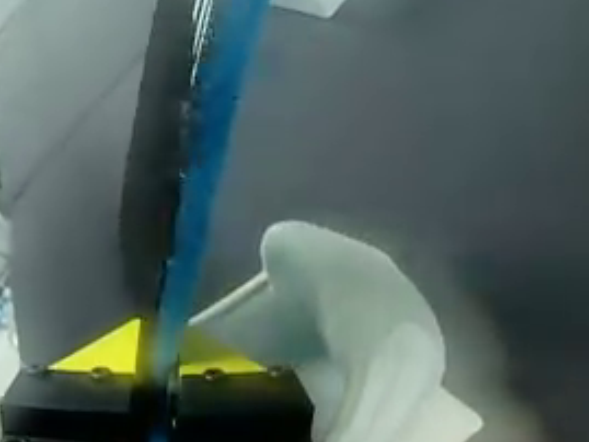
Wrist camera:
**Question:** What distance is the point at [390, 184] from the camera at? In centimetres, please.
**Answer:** 26.2 cm

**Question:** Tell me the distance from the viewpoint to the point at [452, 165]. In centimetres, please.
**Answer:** 24.6 cm

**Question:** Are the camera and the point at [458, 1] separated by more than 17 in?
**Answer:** no

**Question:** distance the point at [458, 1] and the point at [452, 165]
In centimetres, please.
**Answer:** 13.5 cm

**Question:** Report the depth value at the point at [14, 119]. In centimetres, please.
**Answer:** 67.9 cm

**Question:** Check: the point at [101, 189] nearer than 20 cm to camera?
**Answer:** no

